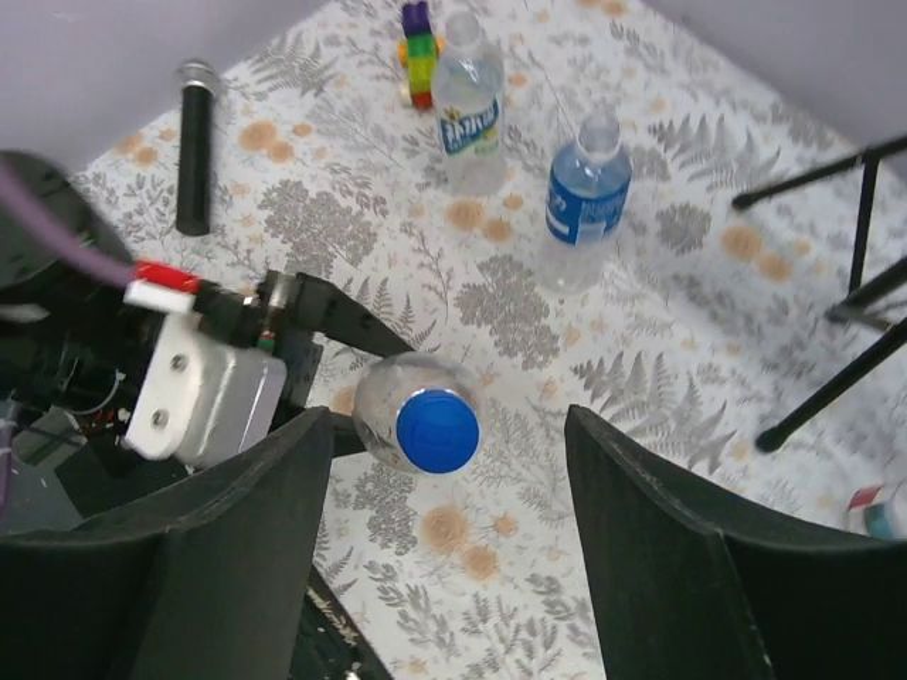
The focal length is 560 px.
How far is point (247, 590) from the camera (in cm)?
8.9
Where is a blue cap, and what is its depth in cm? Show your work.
Pixel: (435, 424)
Endpoints: (397, 431), (479, 431)
Apparent size = 479 - 397 = 82 px
Physical size ≈ 3.0 cm
Depth = focal length * physical size / apparent size = 560 * 3.0 / 82 = 20.5 cm
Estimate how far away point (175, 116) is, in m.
0.69
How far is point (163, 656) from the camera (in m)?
0.07
